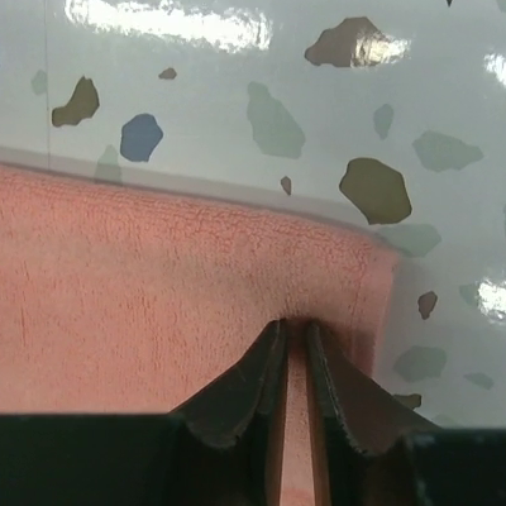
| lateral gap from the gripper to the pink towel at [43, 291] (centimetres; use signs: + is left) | 8.3 |
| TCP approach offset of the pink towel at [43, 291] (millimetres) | 18 |
